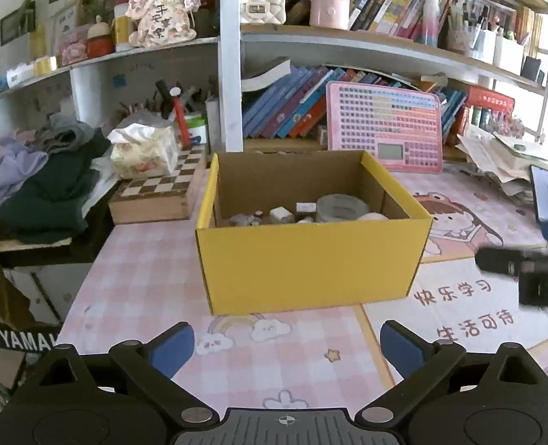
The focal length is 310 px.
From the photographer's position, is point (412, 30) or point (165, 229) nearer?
point (165, 229)

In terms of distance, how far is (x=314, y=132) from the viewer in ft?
2.537

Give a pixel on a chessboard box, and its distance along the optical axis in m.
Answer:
[155,197], 0.491 m

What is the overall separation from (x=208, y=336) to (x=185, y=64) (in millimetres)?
829

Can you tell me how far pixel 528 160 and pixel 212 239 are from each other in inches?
30.02

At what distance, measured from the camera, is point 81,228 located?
1.464 ft

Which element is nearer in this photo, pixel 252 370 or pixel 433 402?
pixel 433 402

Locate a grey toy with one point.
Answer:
[242, 220]

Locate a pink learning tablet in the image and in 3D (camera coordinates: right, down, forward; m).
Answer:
[384,127], at (0.268, -0.239, 0.700)

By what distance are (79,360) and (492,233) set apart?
63.7 centimetres

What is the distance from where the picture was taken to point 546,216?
1.641 ft

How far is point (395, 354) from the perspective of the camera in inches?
4.42

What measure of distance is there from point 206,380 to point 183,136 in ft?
1.879

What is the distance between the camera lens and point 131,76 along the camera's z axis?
0.835 m

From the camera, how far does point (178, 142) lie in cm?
69.3

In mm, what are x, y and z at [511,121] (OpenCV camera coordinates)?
(754, -351, 740)

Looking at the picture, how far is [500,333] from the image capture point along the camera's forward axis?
11.55 inches

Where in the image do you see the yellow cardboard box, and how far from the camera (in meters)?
[312, 263], 0.307 meters

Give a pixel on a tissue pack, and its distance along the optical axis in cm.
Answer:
(143, 151), 51.9 cm

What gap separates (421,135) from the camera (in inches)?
27.94

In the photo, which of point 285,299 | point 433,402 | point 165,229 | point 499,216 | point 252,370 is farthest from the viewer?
point 499,216

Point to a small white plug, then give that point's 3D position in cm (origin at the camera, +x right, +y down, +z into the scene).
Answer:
(280, 214), at (1.0, -1.2, 47.5)

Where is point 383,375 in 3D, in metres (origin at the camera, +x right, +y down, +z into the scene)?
(0.109, 0.151, 0.266)
